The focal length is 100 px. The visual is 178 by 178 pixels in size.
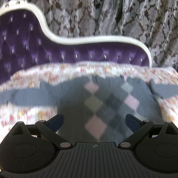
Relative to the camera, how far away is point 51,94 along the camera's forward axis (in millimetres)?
353

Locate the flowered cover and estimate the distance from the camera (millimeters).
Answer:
(28,115), 285 millimeters

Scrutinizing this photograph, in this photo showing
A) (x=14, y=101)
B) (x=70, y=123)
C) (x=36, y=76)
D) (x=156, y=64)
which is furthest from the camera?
(x=156, y=64)

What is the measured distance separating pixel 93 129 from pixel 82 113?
0.212 feet

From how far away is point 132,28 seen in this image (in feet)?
1.832

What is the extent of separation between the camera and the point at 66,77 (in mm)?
481

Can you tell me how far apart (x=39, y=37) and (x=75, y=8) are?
0.300 meters

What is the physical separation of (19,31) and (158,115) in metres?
0.836

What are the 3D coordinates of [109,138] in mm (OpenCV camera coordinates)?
(52, 124, 230)

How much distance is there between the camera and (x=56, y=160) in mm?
45

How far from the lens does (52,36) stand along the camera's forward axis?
576 mm

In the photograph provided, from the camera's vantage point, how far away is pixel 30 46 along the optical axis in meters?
0.534

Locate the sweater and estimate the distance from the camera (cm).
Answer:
(103, 103), 33.6 cm

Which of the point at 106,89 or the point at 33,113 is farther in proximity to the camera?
the point at 106,89

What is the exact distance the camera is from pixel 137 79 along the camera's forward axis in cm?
47.0

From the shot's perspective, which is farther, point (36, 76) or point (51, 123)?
point (36, 76)

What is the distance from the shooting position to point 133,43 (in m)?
0.604

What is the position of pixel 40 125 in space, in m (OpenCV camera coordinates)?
(-0.047, 0.034, 0.085)

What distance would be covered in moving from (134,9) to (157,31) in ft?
0.774
